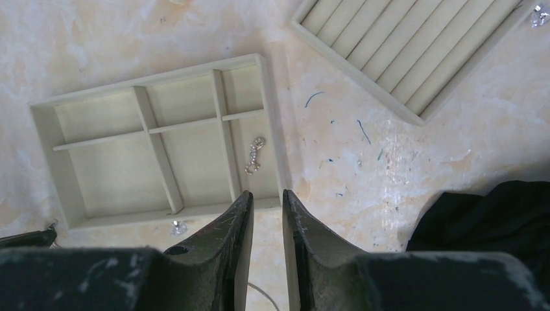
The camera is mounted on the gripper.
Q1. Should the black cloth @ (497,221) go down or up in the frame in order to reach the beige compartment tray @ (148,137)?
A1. Up

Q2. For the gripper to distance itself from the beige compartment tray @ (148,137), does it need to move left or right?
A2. Right

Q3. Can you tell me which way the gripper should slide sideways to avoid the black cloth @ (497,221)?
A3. Left

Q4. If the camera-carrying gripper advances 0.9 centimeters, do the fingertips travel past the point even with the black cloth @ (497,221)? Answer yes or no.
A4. No

